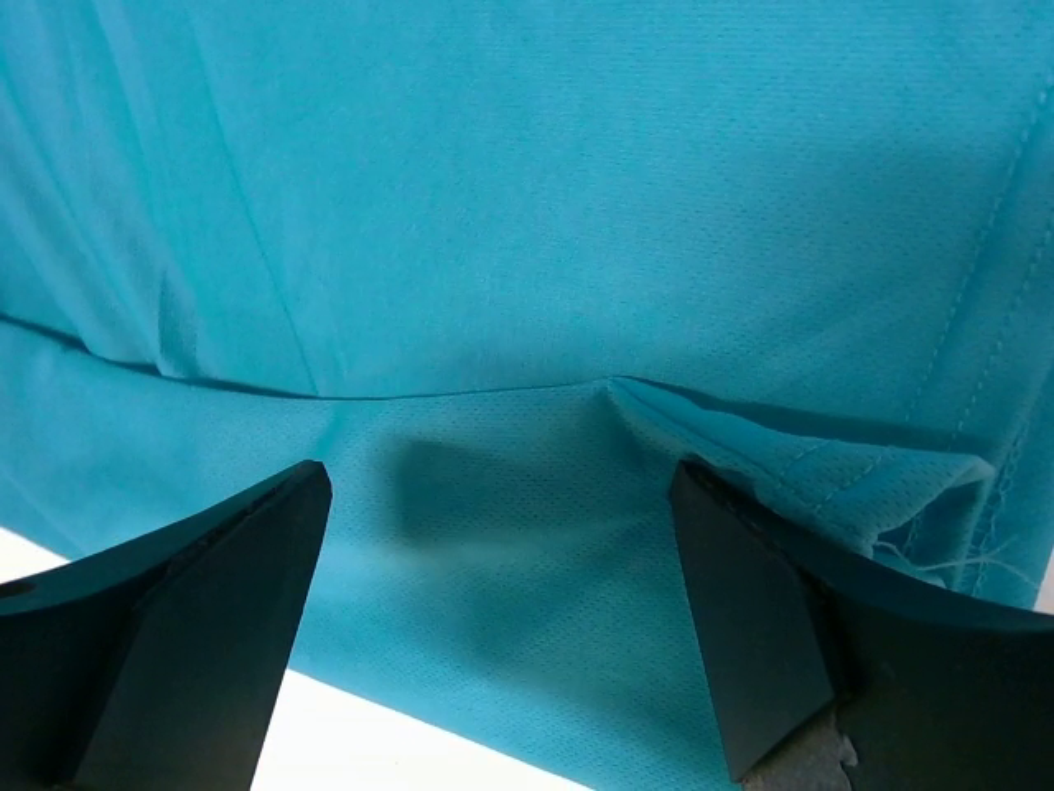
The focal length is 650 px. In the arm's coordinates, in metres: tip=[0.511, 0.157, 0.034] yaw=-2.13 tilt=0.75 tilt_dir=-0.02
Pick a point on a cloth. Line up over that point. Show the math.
Cloth: pixel (491, 256)
Going straight down, the gripper lands at: (539, 446)
Error right in the picture ≈ -0.016 m
Error up in the picture ≈ 0.048 m
Picture right, in the arm's axes = (cos(yaw), sin(yaw)) = (cos(-2.13), sin(-2.13)) = (-0.531, -0.848)
Picture up, in the arm's axes = (-sin(yaw), cos(yaw)) = (0.848, -0.531)
Move = error right × picture right + error up × picture up = -0.016 × (-0.531, -0.848) + 0.048 × (0.848, -0.531) = (0.049, -0.012) m
Goal = tip + move = (0.511, 0.157) + (0.049, -0.012) = (0.560, 0.145) m
Distance to move = √(0.049² + (-0.012)²) = 0.050 m
Lined up already (within 0.02 m)? 0.050 ≥ 0.02, so no
